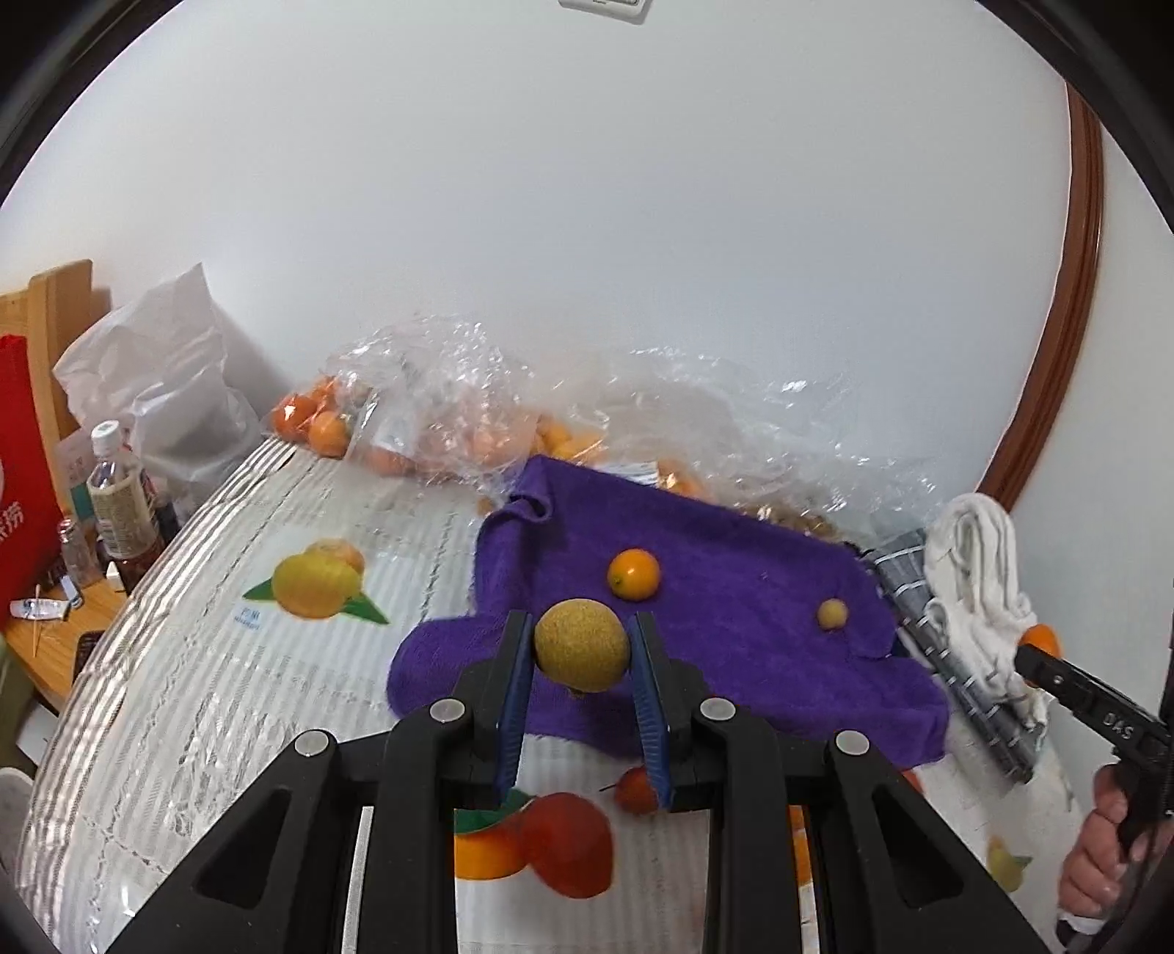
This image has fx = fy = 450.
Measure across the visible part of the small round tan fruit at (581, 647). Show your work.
Real span ≈ 2.6 cm
Opposite edges: (574, 598), (588, 694)
Span in the image = √((588 - 574)² + (694 - 598)²) = 97 px
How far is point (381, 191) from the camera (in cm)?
33.2
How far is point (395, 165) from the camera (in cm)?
31.9
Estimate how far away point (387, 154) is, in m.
0.31
